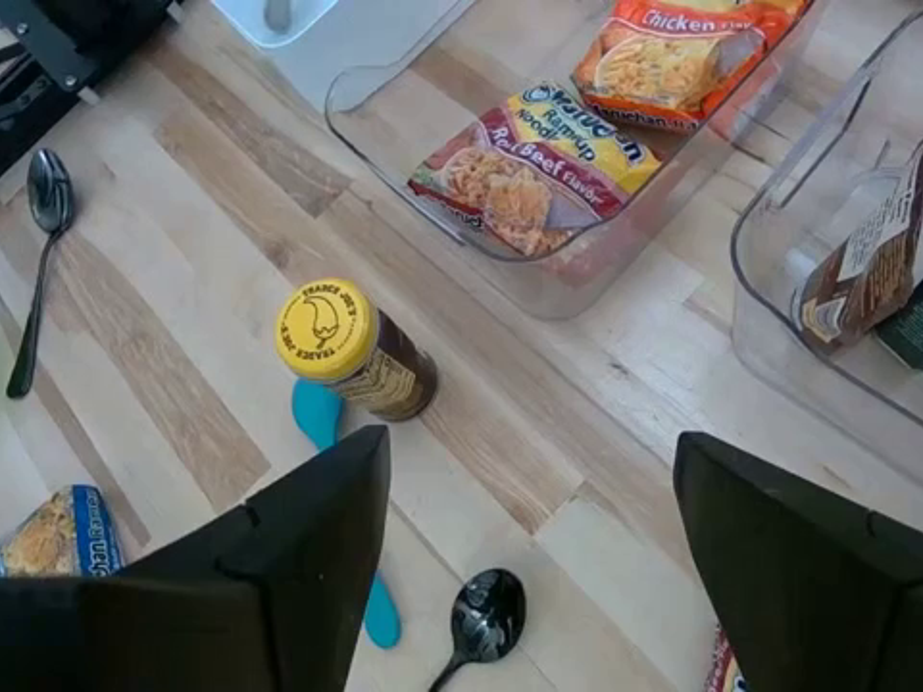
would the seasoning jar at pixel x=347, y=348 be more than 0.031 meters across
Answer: Yep
